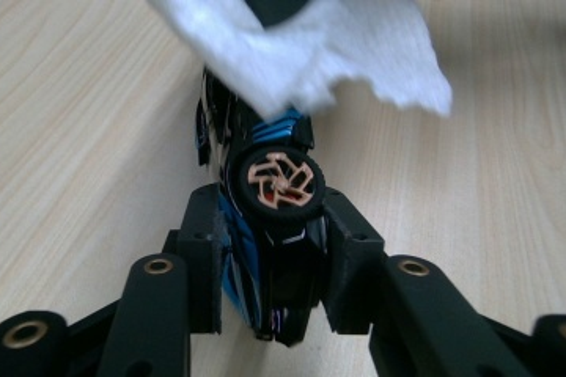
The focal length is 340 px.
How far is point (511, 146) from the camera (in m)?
0.175
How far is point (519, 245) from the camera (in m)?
0.147
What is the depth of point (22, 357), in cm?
5.1
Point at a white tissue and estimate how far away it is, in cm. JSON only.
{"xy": [282, 73], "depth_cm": 7.8}
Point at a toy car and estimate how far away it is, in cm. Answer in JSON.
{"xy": [253, 150], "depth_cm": 8.8}
